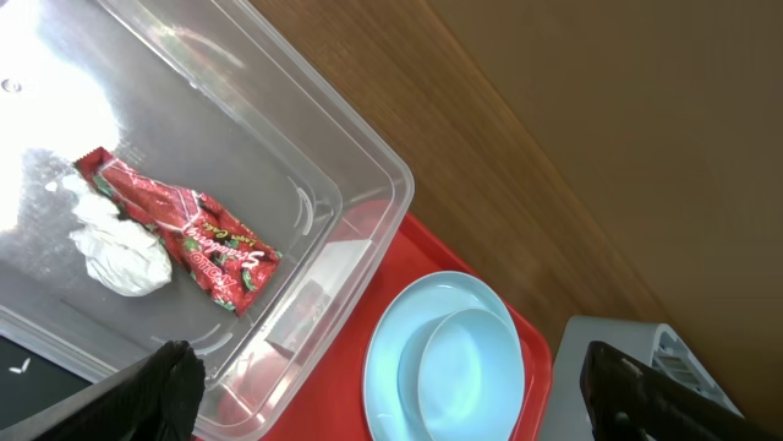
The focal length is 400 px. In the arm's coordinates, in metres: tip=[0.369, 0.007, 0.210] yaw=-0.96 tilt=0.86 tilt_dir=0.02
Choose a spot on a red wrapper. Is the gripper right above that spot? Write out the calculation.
Red wrapper: at (229, 261)
Where the gripper would land: (218, 330)
Error right in the image ~ 0.000 m
Error up in the image ~ 0.047 m
Image right, in the arm's axes = (cos(yaw), sin(yaw)) = (cos(-0.96), sin(-0.96)) = (0.574, -0.819)
Image up, in the arm's axes = (-sin(yaw), cos(yaw)) = (0.819, 0.574)
Move = error right * image right + error up * image up = 0.000 * (0.574, -0.819) + 0.047 * (0.819, 0.574) = (0.038, 0.027) m
Target = tip + move = (0.369, 0.007) + (0.038, 0.027) = (0.407, 0.034) m
Length of the move = sqrt(0.038**2 + 0.027**2) = 0.047 m
Lined up (within 0.02 m)? 0.047 >= 0.02, so no
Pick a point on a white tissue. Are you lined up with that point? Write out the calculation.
White tissue: at (129, 263)
Where the gripper would land: (218, 330)
Error right in the image ~ -0.058 m
Error up in the image ~ 0.039 m
Image right, in the arm's axes = (cos(yaw), sin(yaw)) = (cos(-0.96), sin(-0.96)) = (0.574, -0.819)
Image up, in the arm's axes = (-sin(yaw), cos(yaw)) = (0.819, 0.574)
Move = error right * image right + error up * image up = -0.058 * (0.574, -0.819) + 0.039 * (0.819, 0.574) = (-0.001, 0.070) m
Target = tip + move = (0.369, 0.007) + (-0.001, 0.070) = (0.368, 0.077) m
Length of the move = sqrt((-0.001)**2 + 0.070**2) = 0.070 m
Lined up (within 0.02 m)? 0.070 >= 0.02, so no
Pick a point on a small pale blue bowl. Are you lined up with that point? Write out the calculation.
Small pale blue bowl: at (460, 374)
Where the gripper would land: (218, 330)
Error right in the image ~ 0.223 m
Error up in the image ~ -0.044 m
Image right, in the arm's axes = (cos(yaw), sin(yaw)) = (cos(-0.96), sin(-0.96)) = (0.574, -0.819)
Image up, in the arm's axes = (-sin(yaw), cos(yaw)) = (0.819, 0.574)
Move = error right * image right + error up * image up = 0.223 * (0.574, -0.819) + (-0.044) * (0.819, 0.574) = (0.092, -0.208) m
Target = tip + move = (0.369, 0.007) + (0.092, -0.208) = (0.461, -0.201) m
Length of the move = sqrt(0.092**2 + (-0.208)**2) = 0.227 m
Lined up (within 0.02 m)? 0.227 >= 0.02, so no
